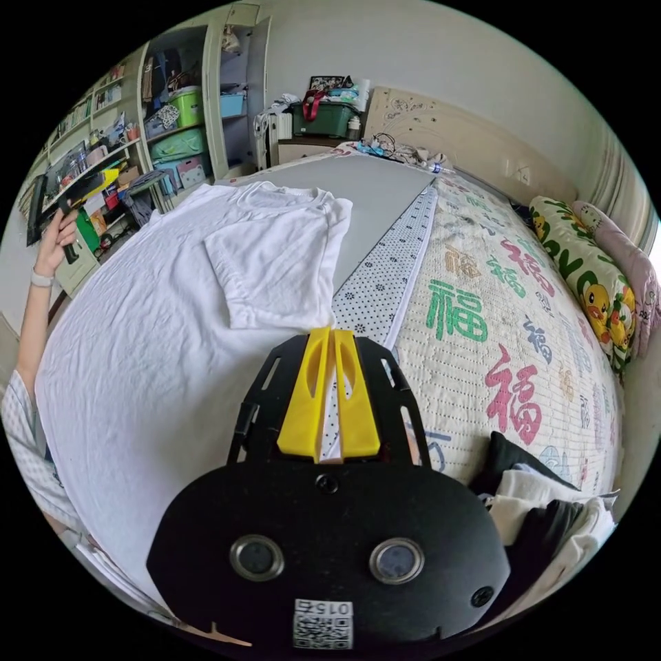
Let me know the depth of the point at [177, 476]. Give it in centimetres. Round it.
14

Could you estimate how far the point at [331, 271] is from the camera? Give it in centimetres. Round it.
28

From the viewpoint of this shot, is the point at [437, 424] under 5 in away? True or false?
False.

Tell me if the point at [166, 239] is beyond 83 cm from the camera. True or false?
False.

